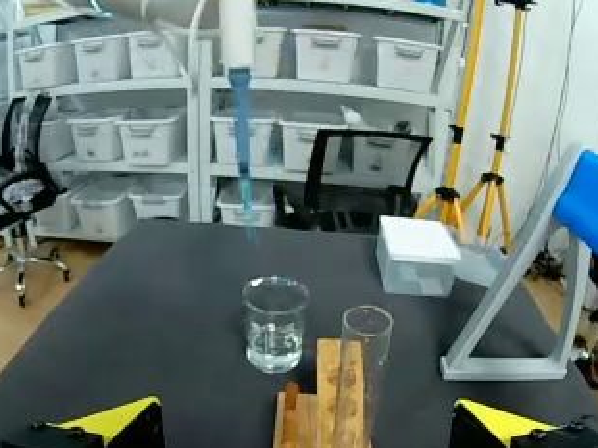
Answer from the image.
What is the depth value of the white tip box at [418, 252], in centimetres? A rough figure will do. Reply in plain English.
The depth of the white tip box at [418, 252] is 54 centimetres.
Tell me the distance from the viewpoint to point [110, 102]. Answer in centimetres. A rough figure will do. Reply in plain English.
The distance between the lens and point [110, 102] is 221 centimetres.
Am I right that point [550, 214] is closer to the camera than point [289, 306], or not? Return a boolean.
True
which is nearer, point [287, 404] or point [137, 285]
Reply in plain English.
When point [287, 404] and point [137, 285] are compared by distance to the camera, the closer is point [287, 404].
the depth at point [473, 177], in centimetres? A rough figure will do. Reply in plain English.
The range from the camera to point [473, 177] is 226 centimetres.
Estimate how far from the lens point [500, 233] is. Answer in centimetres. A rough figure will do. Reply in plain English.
From the viewpoint of this photo, point [500, 233] is 234 centimetres away.
